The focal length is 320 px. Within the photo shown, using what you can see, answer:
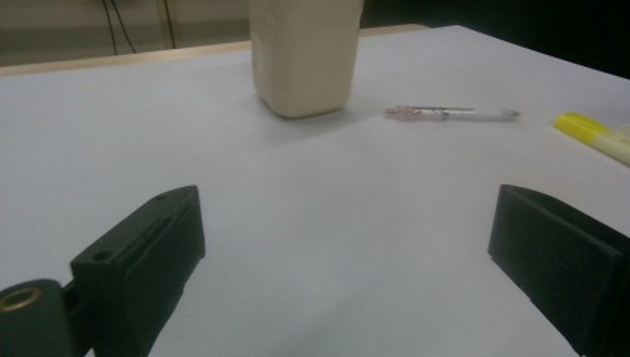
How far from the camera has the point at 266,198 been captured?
0.221 metres

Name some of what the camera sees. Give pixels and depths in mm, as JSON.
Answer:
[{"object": "highlighter", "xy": [595, 136], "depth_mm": 303}, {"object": "pen", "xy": [450, 113], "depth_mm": 328}, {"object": "cup", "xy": [305, 57], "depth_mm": 266}]

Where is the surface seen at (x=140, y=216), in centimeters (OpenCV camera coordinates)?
(-4.1, 0.9, 7.5)

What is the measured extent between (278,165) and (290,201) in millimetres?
40

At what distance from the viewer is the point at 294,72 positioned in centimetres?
27.1

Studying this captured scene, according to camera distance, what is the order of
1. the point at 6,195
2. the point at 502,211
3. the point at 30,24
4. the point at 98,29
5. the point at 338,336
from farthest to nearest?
1. the point at 98,29
2. the point at 30,24
3. the point at 6,195
4. the point at 338,336
5. the point at 502,211

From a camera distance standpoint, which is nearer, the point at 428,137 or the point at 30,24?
the point at 428,137

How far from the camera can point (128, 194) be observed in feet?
0.704

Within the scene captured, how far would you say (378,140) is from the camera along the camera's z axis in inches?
11.37

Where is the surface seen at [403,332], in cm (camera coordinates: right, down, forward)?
(4.3, 7.5, 15.6)

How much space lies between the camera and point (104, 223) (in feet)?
0.634

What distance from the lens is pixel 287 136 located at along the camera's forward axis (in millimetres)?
283

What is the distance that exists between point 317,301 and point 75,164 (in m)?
0.203

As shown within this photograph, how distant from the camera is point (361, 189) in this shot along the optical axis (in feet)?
0.773

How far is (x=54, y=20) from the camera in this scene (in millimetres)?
1116

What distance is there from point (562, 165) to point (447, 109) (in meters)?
0.111

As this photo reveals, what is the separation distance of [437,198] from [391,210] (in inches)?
1.55

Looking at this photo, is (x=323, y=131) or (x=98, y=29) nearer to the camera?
(x=323, y=131)
